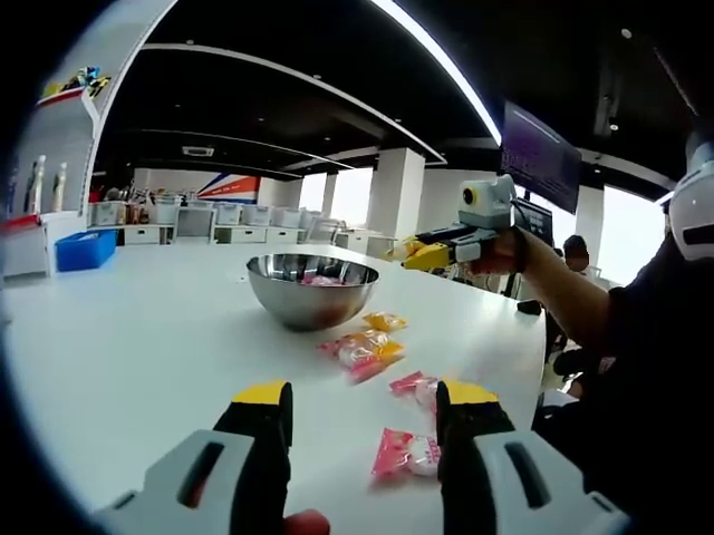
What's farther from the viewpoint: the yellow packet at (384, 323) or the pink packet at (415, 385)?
The yellow packet, it's more distant.

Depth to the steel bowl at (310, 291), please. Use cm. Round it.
I'd say 26 cm.

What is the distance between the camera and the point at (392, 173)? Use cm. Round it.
About 440 cm.

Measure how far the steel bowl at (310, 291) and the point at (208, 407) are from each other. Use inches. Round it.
About 7 in, straight-line.

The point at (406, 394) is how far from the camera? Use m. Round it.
Approximately 0.22 m.

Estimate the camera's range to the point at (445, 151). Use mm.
About 4205 mm from the camera.

